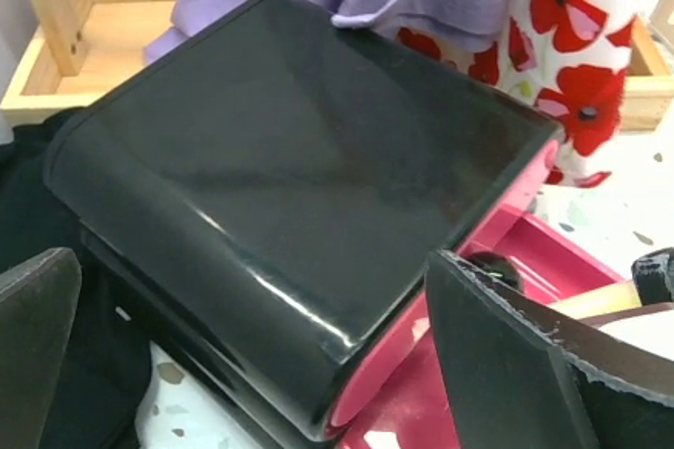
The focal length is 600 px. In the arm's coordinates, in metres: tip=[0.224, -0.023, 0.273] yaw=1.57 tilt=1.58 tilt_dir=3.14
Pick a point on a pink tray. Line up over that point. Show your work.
Pink tray: pixel (403, 446)
Going straight down, the gripper lands at: (286, 423)
Error right in the image ≈ 0.052 m
Error up in the image ≈ 0.012 m (measured in the arm's xy plane; from this camera angle, the point appears below the landing spot)
Image right, in the arm's axes = (cos(yaw), sin(yaw)) = (cos(1.57), sin(1.57)) = (0.001, 1.000)
Image up, in the arm's axes = (-sin(yaw), cos(yaw)) = (-1.000, 0.001)
Move = error right × image right + error up × image up = 0.052 × (0.001, 1.000) + 0.012 × (-1.000, 0.001) = (-0.012, 0.052) m
New position = tip + move = (0.224, -0.023) + (-0.012, 0.052) = (0.212, 0.029) m
Length of the move = √((-0.012)² + 0.052²) = 0.053 m
Lined up before the move (within 0.02 m)? 0.053 ≥ 0.02, so no
